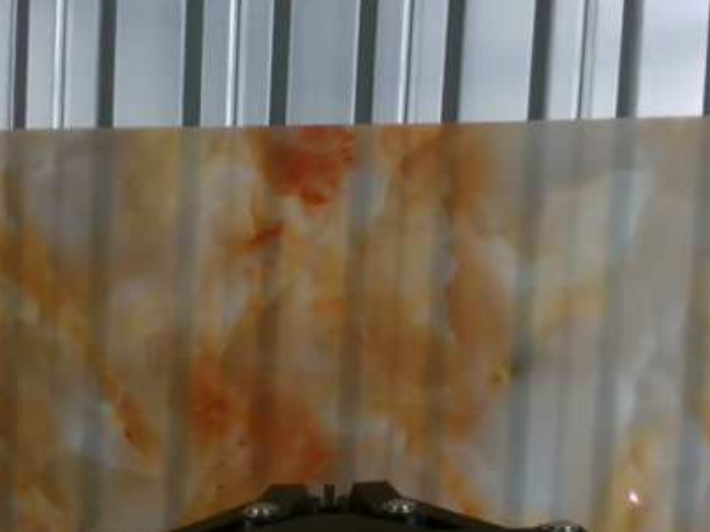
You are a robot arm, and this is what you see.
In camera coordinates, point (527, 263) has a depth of 38 cm.
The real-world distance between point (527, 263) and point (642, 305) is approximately 6 cm.
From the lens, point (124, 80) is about 37 cm away.
